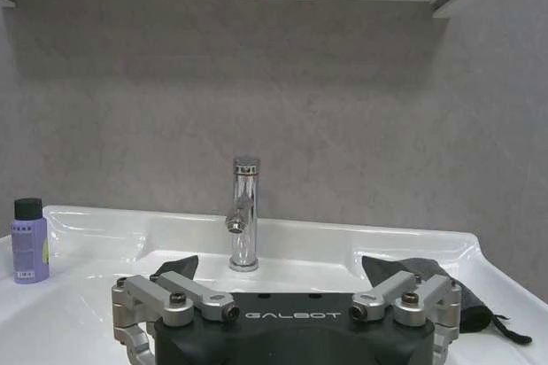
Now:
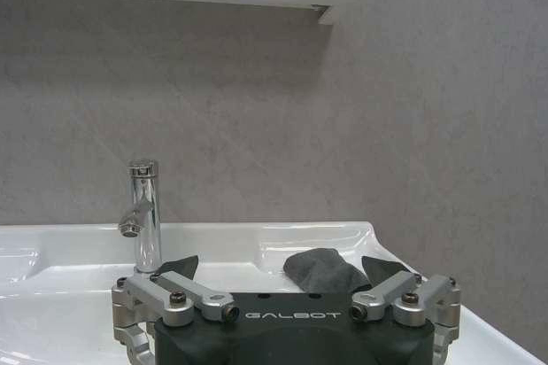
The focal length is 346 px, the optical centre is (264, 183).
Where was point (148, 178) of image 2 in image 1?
[250, 175]
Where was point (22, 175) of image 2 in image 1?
[135, 165]
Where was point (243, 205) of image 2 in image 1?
[336, 206]
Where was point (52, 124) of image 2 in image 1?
[162, 119]
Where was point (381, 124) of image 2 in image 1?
[496, 128]
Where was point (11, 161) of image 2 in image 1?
[127, 152]
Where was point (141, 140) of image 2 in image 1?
[241, 136]
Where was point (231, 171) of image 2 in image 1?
[327, 171]
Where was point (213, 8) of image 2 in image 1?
[320, 4]
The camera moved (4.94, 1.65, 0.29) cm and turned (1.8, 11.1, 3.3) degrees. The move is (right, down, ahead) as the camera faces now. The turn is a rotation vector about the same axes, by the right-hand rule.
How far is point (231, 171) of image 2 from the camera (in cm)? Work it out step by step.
Same point in image 1: (327, 171)
Lens distortion: small
Without the rotation = (327, 171) rotated by (-1.8, -11.1, -3.3) degrees = (259, 180)
Disparity in x = 259 − 231 = 28 px
Pixels from centre = 259 − 264 = -5 px
Depth = (focal length × move right − pixels from centre × move ahead) / disparity = (346 × 4.94 − (-5) × 0.29) / 28 = (1709.24 − (-1.45)) / 28 = 1710.69 / 28 = 61.1 cm
